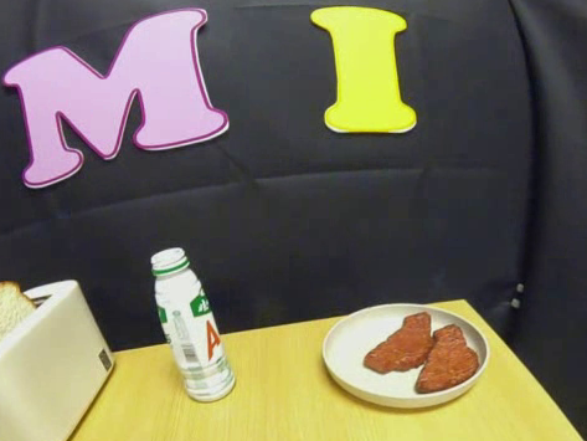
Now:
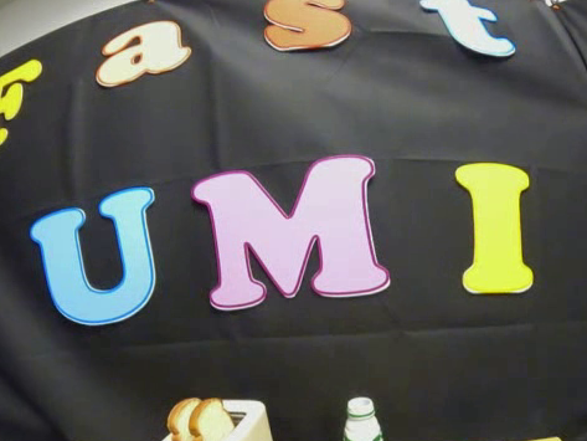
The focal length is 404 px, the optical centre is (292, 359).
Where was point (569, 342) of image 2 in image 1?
[468, 195]
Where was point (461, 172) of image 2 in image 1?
[318, 14]
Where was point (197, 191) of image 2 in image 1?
[8, 77]
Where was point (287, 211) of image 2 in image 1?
[103, 72]
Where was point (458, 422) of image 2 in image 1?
[332, 285]
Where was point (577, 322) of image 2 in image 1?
[477, 173]
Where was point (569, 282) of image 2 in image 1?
[463, 126]
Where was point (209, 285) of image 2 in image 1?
[22, 165]
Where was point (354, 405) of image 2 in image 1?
[160, 258]
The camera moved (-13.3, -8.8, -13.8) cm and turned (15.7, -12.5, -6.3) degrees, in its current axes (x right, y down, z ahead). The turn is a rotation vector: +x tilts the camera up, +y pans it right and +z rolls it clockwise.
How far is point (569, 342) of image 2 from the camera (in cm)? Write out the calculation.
In image 1: (468, 195)
Lens distortion: too large to triangulate
Depth ≈ 79.8 cm
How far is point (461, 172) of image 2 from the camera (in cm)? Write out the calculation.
In image 1: (318, 14)
Lens distortion: too large to triangulate
Depth ≈ 71.4 cm
